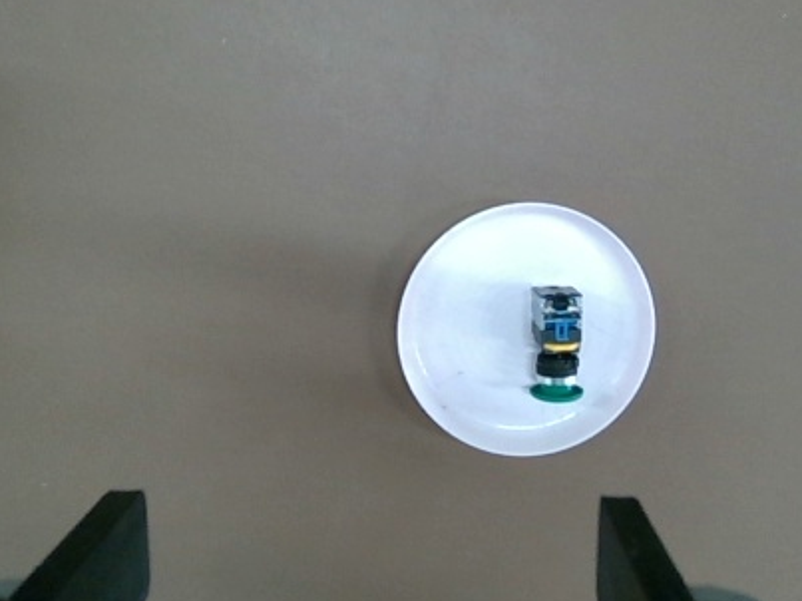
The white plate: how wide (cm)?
18.3 cm
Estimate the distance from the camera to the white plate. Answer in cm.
55.8 cm
